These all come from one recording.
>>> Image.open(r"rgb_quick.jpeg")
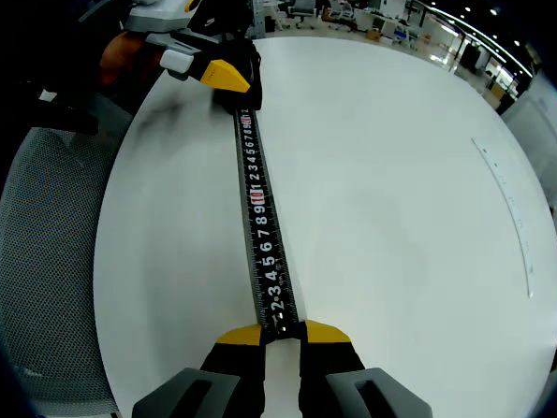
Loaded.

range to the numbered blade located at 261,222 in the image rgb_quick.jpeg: 13 cm
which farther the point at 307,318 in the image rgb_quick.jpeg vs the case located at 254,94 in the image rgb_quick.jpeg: the case located at 254,94 in the image rgb_quick.jpeg
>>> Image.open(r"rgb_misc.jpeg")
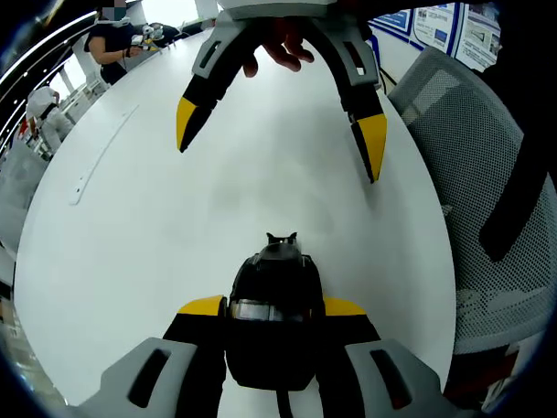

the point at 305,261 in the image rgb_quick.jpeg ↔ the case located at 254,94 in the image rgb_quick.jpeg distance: 19 cm
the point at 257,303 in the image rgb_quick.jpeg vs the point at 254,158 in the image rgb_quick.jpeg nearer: the point at 257,303 in the image rgb_quick.jpeg
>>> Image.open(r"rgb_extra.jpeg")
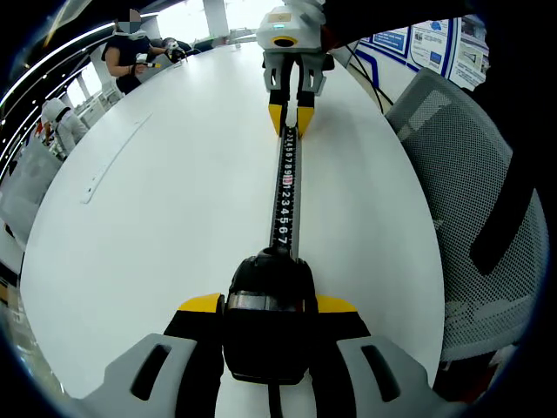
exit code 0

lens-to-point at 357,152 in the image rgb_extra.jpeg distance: 24 cm
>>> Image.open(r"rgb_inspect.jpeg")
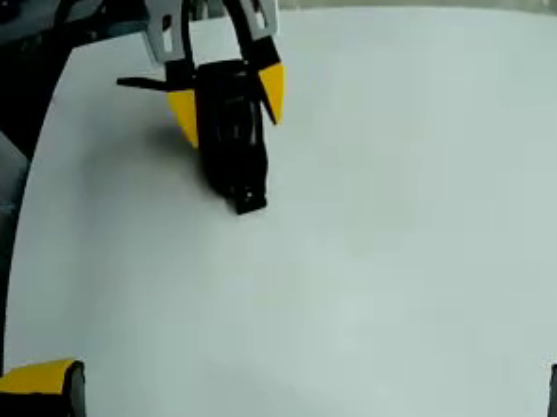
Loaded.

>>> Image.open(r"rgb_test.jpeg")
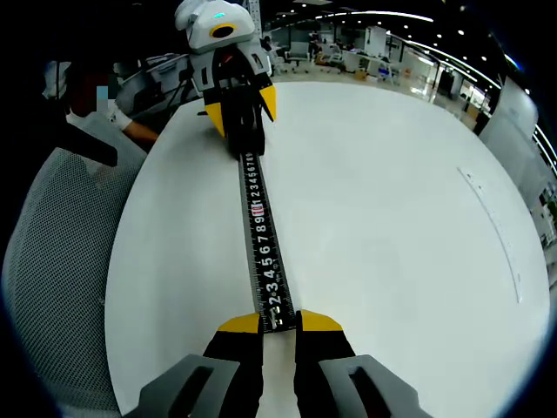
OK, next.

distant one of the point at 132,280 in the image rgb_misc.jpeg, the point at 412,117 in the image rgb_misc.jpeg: the point at 412,117 in the image rgb_misc.jpeg
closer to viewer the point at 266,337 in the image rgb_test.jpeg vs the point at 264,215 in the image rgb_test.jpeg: the point at 266,337 in the image rgb_test.jpeg
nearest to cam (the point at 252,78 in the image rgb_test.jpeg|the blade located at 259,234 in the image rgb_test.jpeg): the blade located at 259,234 in the image rgb_test.jpeg
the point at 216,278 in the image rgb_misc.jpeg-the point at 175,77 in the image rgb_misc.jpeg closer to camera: the point at 216,278 in the image rgb_misc.jpeg
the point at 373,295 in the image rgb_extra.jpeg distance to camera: 15 cm
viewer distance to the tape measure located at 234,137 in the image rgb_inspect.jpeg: 28 cm
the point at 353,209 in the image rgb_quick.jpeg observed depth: 16 cm
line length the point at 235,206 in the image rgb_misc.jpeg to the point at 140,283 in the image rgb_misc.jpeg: 14 cm
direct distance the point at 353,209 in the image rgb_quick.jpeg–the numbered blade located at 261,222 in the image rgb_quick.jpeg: 8 cm
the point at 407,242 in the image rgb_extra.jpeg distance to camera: 17 cm
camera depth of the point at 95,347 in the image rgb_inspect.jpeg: 22 cm
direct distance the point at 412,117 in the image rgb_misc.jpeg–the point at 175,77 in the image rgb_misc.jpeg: 62 cm
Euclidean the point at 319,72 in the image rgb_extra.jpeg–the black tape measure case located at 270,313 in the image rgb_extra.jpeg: 26 cm
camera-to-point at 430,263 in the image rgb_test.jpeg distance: 14 cm
